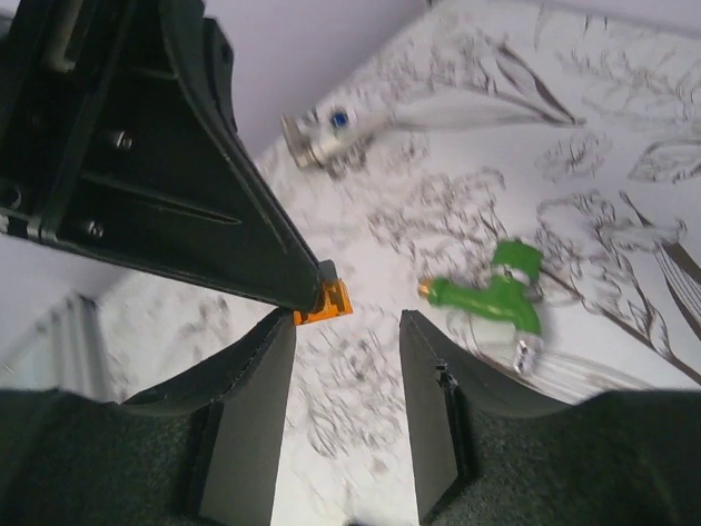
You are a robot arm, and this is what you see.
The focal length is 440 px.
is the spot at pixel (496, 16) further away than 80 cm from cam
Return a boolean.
false
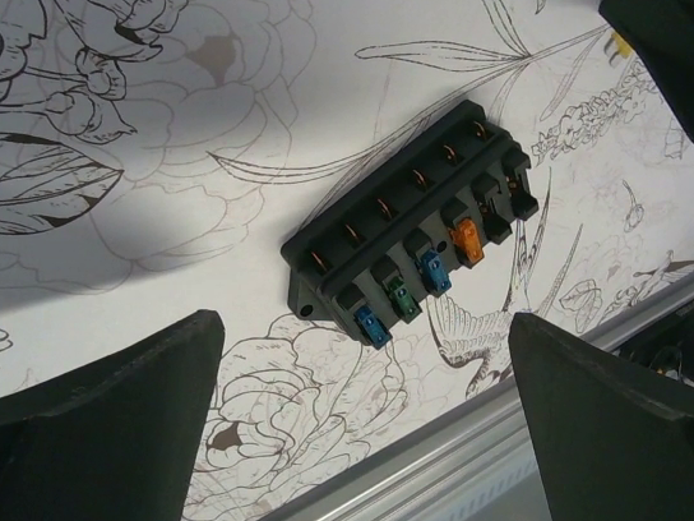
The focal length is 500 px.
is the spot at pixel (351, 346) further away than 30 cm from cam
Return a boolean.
false
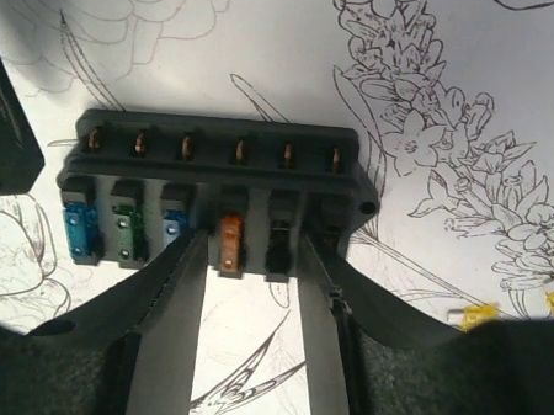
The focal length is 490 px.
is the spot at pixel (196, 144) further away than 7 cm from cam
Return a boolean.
true
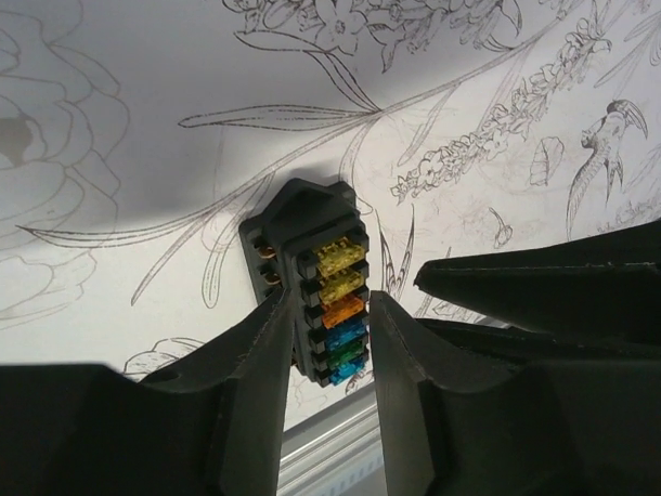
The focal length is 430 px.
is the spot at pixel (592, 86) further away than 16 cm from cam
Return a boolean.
true
